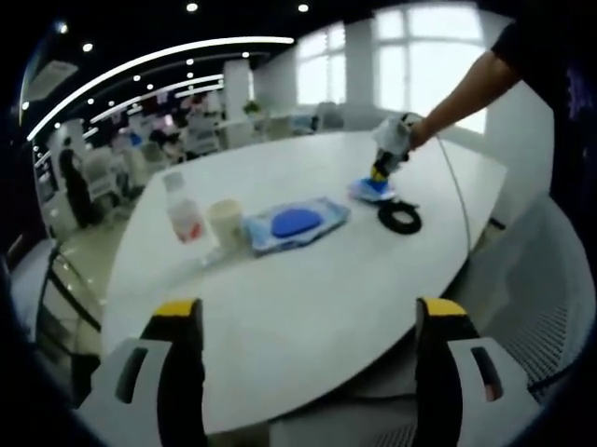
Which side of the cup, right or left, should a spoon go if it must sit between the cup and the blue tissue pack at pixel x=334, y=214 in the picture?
right

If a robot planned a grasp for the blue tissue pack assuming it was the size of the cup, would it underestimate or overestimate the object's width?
underestimate

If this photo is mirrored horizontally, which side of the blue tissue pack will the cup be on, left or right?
right

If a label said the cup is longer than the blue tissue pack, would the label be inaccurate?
yes

